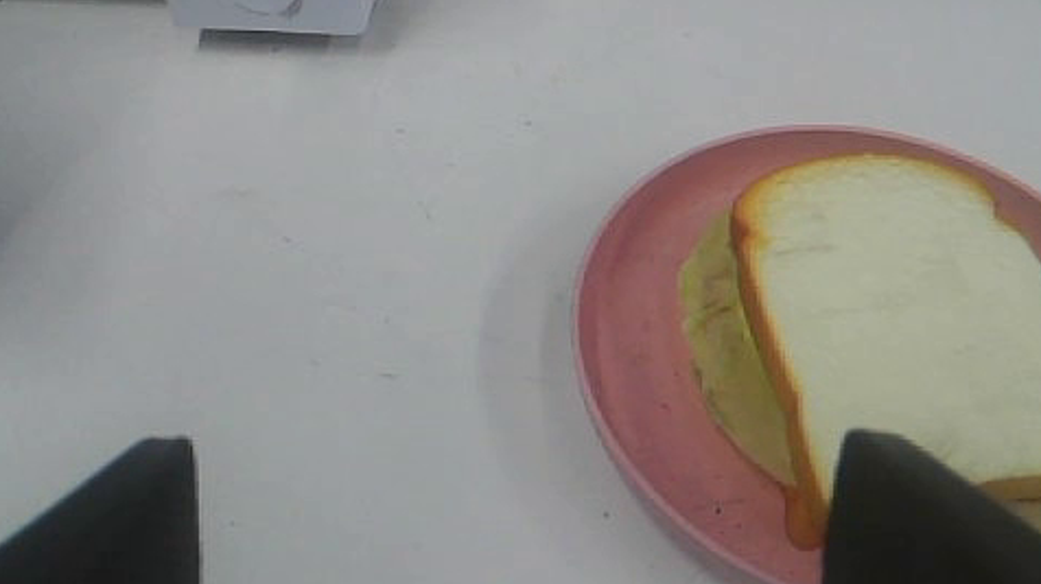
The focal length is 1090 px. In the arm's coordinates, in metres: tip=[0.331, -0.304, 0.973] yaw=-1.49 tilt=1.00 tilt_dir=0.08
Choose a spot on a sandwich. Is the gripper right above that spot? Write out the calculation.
Sandwich: pixel (908, 324)
Where the gripper would land: below the picture
Gap right in the picture: about 0.138 m
Gap up in the picture: about 0.145 m
Picture right, in the arm's axes = (cos(yaw), sin(yaw)) = (cos(-1.49), sin(-1.49)) = (0.081, -0.997)
Picture up, in the arm's axes = (-sin(yaw), cos(yaw)) = (0.997, 0.081)
Move = gap right * picture right + gap up * picture up = 0.138 * (0.081, -0.997) + 0.145 * (0.997, 0.081) = (0.156, -0.126) m
Goal = tip + move = (0.331, -0.304) + (0.156, -0.126) = (0.487, -0.430) m
Length of the move = sqrt(0.156^2 + (-0.126)^2) = 0.201 m
Lined up (within 0.02 m)? 0.201 >= 0.02, so no
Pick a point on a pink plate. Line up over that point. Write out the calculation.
Pink plate: pixel (635, 340)
Where the gripper would land: below the picture
Gap right in the picture: about 0.054 m
Gap up in the picture: about 0.167 m
Picture right, in the arm's axes = (cos(yaw), sin(yaw)) = (cos(-1.49), sin(-1.49)) = (0.081, -0.997)
Picture up, in the arm's axes = (-sin(yaw), cos(yaw)) = (0.997, 0.081)
Move = gap right * picture right + gap up * picture up = 0.054 * (0.081, -0.997) + 0.167 * (0.997, 0.081) = (0.171, -0.040) m
Goal = tip + move = (0.331, -0.304) + (0.171, -0.040) = (0.502, -0.344) m
Length of the move = sqrt(0.171^2 + (-0.040)^2) = 0.176 m
Lined up already (within 0.02 m)? 0.176 >= 0.02, so no
